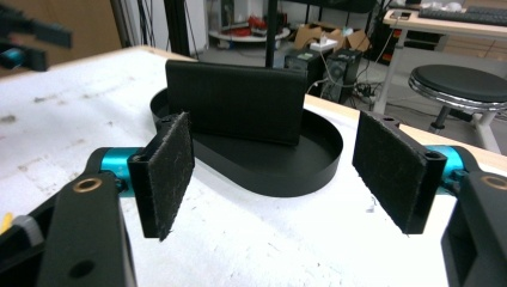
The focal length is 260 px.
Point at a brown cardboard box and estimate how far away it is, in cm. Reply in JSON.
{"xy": [356, 41], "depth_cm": 238.1}
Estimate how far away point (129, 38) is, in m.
1.887
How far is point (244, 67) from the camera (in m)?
0.330
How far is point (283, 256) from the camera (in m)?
0.223
